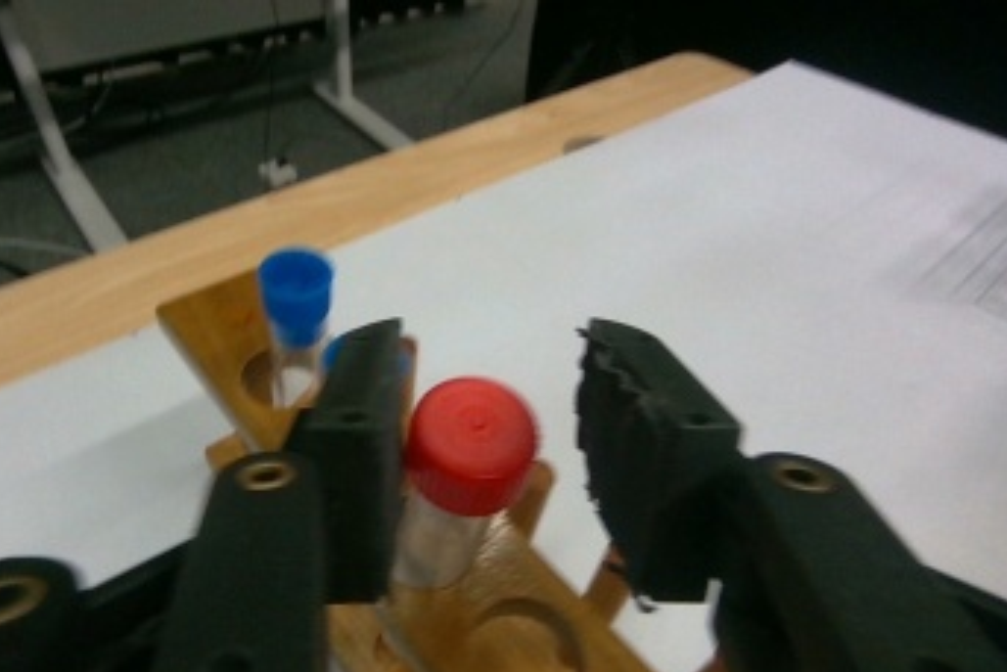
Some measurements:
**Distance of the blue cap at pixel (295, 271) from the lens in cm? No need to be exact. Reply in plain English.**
Roughly 14 centimeters from the viewpoint.

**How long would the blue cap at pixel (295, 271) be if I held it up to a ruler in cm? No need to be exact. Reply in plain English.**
About 2 centimeters.

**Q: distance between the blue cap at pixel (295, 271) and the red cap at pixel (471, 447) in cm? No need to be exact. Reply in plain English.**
Just about 7 centimeters.

